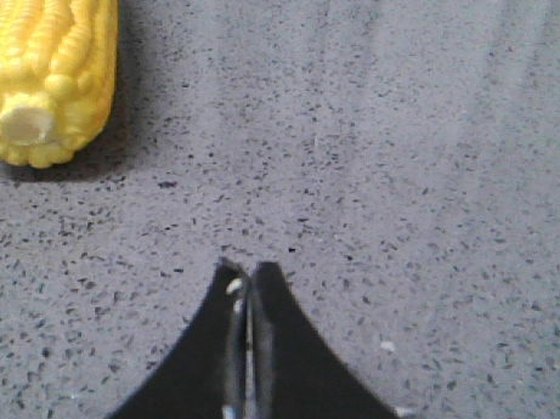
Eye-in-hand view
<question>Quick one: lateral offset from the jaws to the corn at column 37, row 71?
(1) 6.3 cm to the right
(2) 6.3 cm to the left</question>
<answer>2</answer>
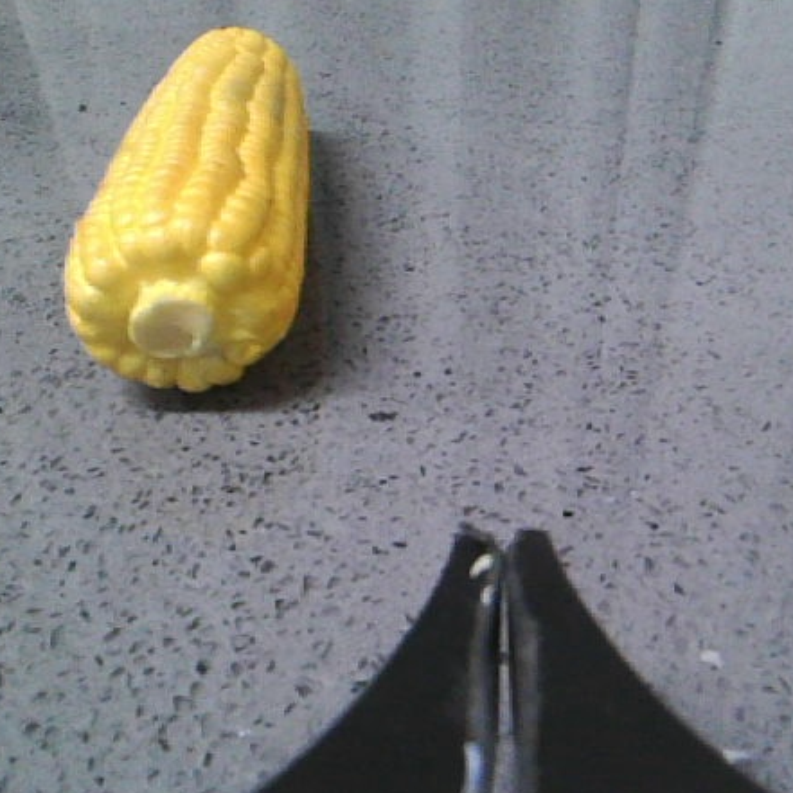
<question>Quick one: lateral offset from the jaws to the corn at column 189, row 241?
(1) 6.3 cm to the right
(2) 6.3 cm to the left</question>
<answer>2</answer>
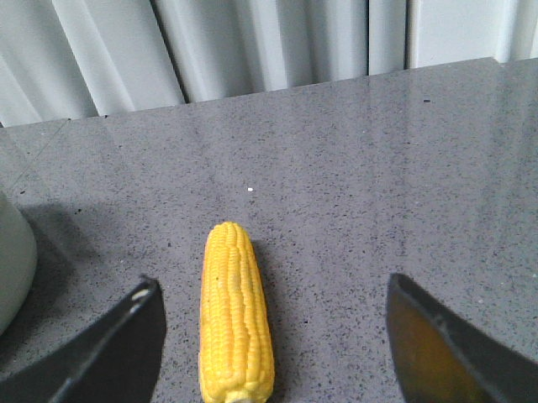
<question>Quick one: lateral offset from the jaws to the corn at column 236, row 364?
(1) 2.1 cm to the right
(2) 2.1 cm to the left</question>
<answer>2</answer>
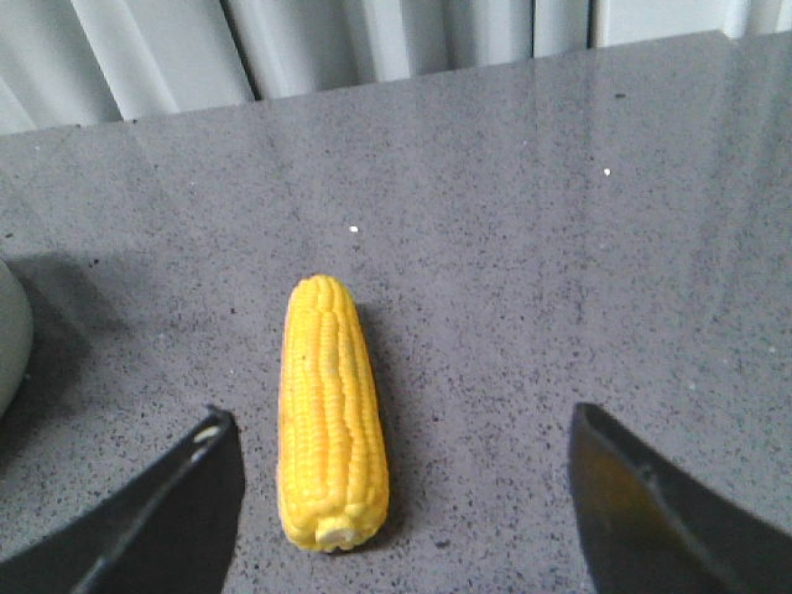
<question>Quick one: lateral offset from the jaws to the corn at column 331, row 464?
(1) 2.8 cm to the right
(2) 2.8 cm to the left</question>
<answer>2</answer>
